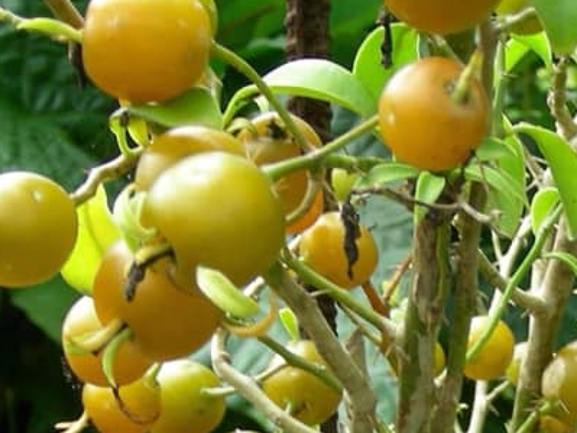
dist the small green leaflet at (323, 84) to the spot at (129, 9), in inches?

2 inches

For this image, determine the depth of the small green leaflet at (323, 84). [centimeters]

39 centimeters

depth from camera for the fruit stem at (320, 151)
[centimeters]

35 centimeters

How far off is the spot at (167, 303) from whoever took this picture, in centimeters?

35 centimeters

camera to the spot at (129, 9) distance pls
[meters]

0.35 meters

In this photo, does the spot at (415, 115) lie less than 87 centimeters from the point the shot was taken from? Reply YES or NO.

YES

